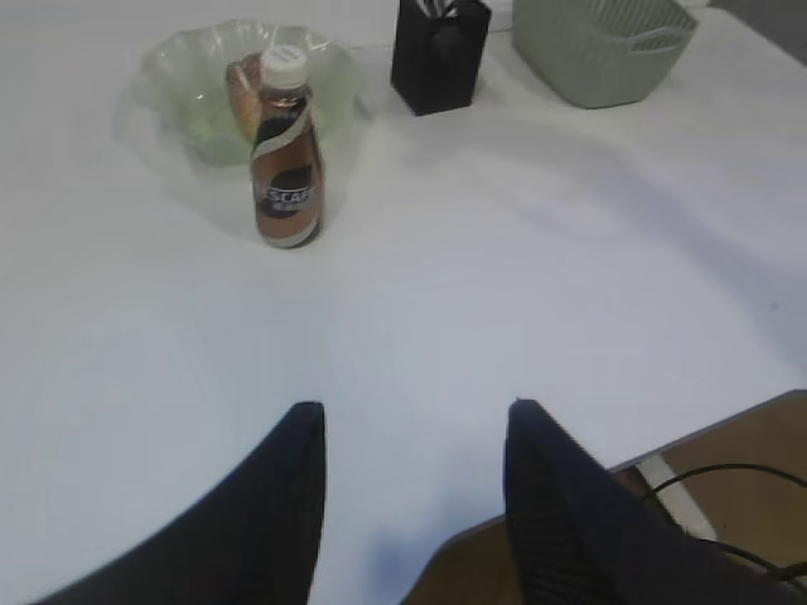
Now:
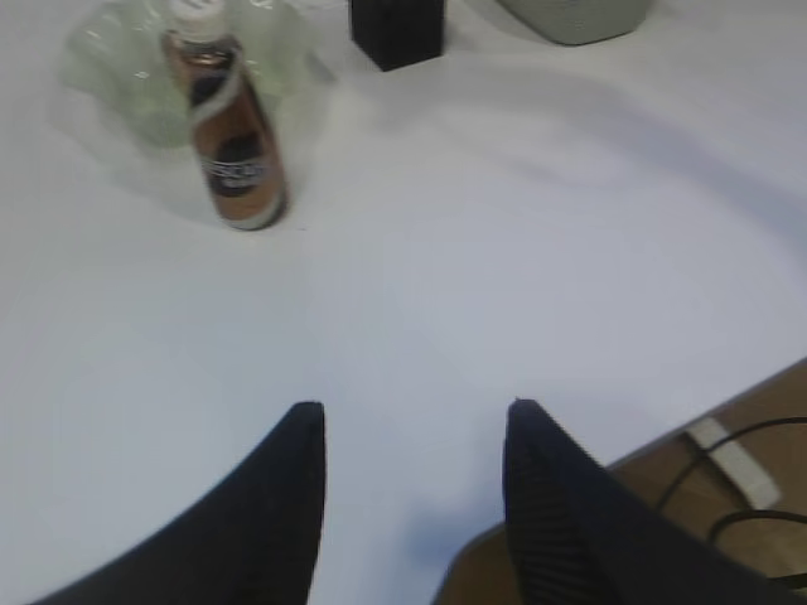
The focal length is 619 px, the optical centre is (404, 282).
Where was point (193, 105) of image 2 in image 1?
[262, 138]
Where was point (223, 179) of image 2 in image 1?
[273, 203]
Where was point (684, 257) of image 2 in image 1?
[670, 312]
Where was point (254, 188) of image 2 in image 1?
[297, 212]
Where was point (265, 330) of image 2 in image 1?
[298, 339]
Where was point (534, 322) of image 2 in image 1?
[534, 356]
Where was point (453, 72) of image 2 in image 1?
[479, 122]
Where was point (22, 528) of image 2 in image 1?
[78, 492]
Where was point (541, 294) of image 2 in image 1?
[543, 332]
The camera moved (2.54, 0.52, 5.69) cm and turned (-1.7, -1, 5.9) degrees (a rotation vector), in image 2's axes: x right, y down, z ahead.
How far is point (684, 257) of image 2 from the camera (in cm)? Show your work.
Same point in image 1: (670, 312)
Lens distortion: small
Corrected for the turn = (670, 312) rotated by (1.7, 1, -5.9) degrees = (684, 266)
Shift in y = 266 − 257 = 9 px, too small to triangulate
Depth ≈ 46.4 cm
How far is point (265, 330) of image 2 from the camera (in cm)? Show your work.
Same point in image 1: (298, 339)
Lens distortion: small
Corrected for the turn = (298, 339) rotated by (1.7, 1, -5.9) degrees = (315, 330)
Shift in x = 315 − 265 = 50 px
Pixels from centre = 315 − 404 = -89 px
Depth = (focal length × move right − pixels from centre × move ahead) / shift = (619 × 2.54 − (-89) × 5.69) / 50 = (1572.26 − (-506.41)) / 50 = 2078.67 / 50 = 41.6 cm
